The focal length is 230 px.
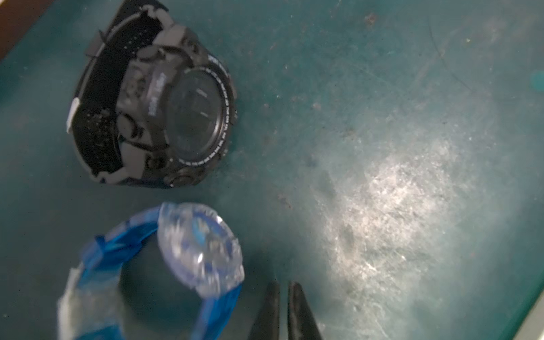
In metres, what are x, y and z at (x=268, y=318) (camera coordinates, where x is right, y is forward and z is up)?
(-0.001, 0.074, -0.045)

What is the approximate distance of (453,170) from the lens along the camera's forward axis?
0.362 feet

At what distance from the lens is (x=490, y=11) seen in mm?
113

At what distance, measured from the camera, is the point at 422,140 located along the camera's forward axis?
11.2 cm

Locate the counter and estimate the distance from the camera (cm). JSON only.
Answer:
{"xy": [420, 95], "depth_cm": 11.3}

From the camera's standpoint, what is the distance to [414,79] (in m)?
0.114

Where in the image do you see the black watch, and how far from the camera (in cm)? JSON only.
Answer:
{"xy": [160, 101], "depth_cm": 7.6}

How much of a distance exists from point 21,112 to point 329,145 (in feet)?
0.538

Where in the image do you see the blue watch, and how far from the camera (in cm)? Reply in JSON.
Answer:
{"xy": [153, 288], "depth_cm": 11.8}

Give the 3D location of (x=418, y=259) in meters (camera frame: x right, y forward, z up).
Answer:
(0.073, 0.110, -0.042)

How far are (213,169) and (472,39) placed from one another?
0.147 meters

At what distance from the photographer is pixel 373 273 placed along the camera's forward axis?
0.111 meters

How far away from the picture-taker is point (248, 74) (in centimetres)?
12.0

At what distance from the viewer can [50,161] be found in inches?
4.93

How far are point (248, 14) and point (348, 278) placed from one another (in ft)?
0.453

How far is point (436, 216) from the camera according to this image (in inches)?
4.33

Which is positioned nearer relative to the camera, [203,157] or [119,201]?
[203,157]

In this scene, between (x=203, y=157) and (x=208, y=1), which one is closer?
(x=203, y=157)

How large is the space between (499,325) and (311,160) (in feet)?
0.392
